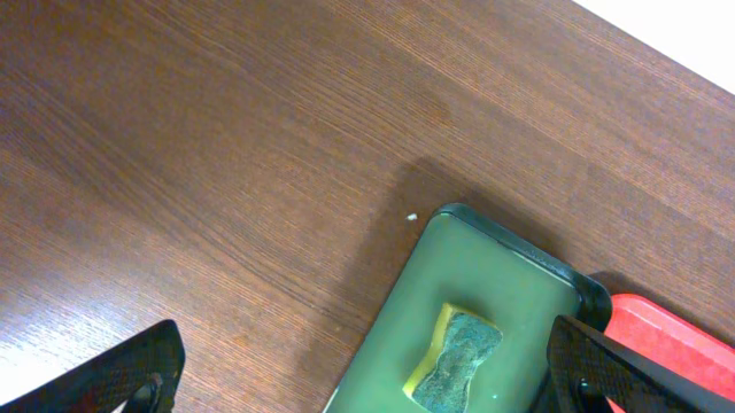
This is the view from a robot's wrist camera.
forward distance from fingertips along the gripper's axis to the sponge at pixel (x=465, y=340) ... 181 mm
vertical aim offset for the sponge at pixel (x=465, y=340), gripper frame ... down by 186 mm
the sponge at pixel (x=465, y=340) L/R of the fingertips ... right
